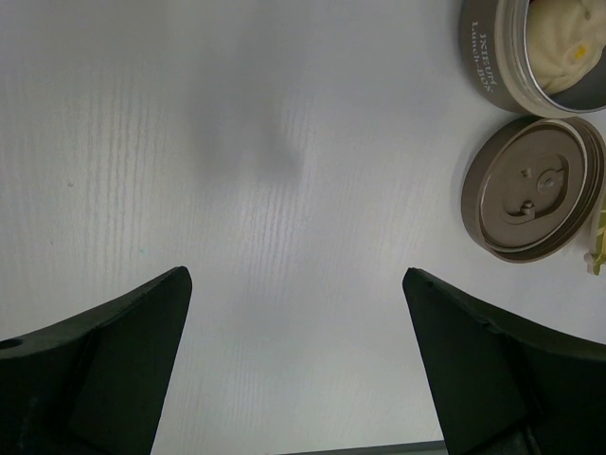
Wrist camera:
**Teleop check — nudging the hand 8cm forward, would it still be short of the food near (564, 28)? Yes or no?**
Yes.

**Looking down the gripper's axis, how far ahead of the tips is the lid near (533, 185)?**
13.6cm.

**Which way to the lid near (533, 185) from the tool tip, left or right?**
Right.

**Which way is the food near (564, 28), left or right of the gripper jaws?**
Right.

